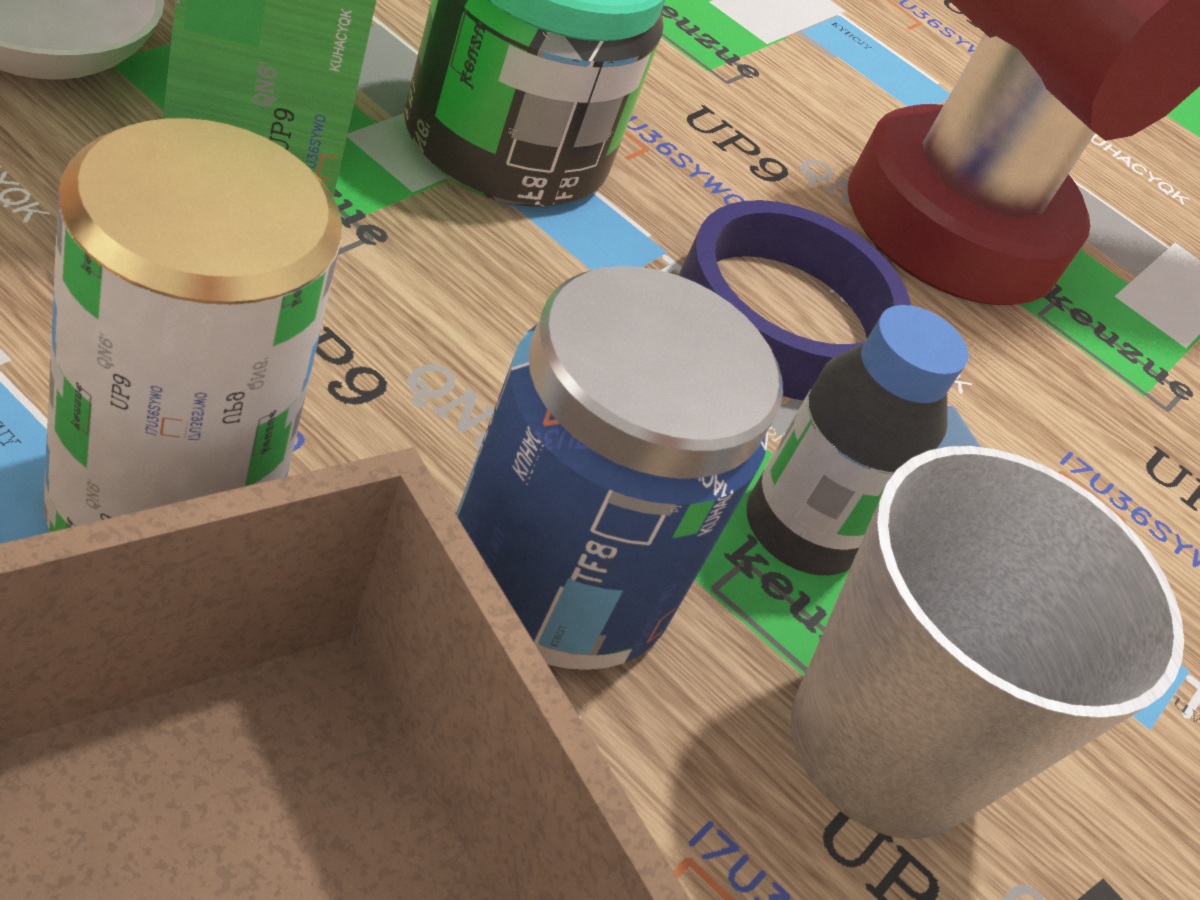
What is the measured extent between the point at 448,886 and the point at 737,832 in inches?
3.51

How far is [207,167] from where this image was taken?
35.0cm

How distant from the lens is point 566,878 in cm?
33.8

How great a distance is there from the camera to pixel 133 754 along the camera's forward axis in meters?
0.37

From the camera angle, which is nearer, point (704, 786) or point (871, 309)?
point (704, 786)

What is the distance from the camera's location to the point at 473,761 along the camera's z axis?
0.37m

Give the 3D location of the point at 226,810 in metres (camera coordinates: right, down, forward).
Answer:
(-0.096, 0.092, 0.369)

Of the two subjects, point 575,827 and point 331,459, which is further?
point 331,459

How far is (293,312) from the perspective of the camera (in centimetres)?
34.3

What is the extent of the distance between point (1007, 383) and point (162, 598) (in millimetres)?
379

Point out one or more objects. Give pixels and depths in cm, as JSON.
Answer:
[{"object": "bottle", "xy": [855, 440], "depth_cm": 44.9}, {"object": "cup", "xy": [1005, 607], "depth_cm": 44.3}]

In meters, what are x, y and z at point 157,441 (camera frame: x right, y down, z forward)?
(-0.110, -0.002, 0.358)

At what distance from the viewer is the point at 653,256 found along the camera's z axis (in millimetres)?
586

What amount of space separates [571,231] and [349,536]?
0.24m

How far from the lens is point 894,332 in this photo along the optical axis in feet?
1.45

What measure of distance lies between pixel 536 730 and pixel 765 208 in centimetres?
31.5

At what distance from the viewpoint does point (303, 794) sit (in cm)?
37.8
